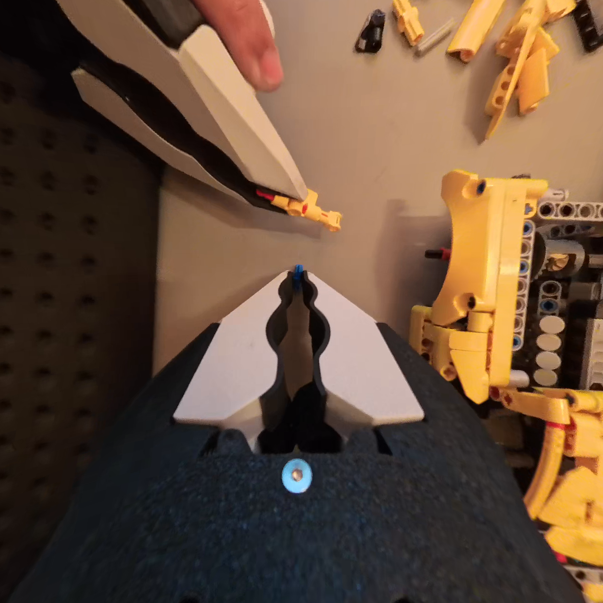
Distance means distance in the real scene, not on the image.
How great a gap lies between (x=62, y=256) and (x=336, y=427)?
0.166 m

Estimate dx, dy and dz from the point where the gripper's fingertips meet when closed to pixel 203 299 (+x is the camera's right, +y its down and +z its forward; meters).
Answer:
(-0.060, 0.014, 0.005)

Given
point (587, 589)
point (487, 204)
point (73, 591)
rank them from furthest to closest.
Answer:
1. point (587, 589)
2. point (487, 204)
3. point (73, 591)

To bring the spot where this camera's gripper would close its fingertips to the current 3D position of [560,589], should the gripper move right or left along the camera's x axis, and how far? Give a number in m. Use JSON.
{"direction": "right", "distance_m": 0.041}

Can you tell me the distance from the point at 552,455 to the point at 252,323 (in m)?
0.115

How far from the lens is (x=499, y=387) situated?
0.108 metres

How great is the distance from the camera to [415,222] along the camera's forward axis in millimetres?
150

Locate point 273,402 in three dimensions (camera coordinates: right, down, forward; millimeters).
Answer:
(-8, 29, 72)

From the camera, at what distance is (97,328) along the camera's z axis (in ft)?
0.460

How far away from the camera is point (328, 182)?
5.94 inches

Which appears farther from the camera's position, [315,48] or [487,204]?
[315,48]

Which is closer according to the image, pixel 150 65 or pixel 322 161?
pixel 150 65

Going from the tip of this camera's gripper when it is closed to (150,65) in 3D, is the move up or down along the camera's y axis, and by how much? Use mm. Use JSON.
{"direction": "up", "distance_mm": 59}

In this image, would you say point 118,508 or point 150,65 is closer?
point 118,508

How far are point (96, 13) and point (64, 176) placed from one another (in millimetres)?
94

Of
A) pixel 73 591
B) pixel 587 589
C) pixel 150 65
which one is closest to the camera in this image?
pixel 73 591

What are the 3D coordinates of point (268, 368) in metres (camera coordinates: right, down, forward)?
(-0.010, 0.020, 0.077)

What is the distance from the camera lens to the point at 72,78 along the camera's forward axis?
4.11 inches

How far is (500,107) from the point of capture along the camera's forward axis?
13.7cm

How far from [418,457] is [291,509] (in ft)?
0.098

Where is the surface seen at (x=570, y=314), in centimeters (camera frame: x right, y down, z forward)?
(12.1, 0.6, 11.4)

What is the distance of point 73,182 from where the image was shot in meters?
0.135

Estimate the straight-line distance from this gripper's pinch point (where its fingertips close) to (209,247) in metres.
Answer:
0.058

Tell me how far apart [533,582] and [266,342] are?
73 mm

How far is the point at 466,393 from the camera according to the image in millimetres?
107

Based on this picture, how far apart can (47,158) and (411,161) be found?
20.0 cm

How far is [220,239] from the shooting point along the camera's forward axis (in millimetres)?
155
